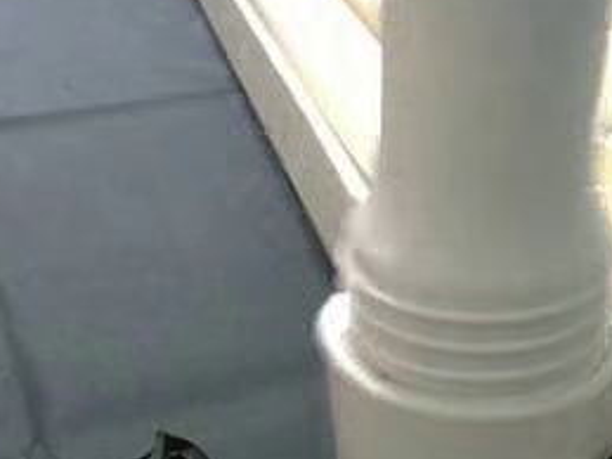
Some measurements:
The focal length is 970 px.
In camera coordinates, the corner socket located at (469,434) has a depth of 16.0 centimeters.
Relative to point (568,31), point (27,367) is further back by 11.3 centimeters.
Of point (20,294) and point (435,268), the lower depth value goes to point (435,268).
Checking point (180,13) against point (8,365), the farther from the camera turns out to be point (180,13).
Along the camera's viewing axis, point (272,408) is 22.7 centimeters out.
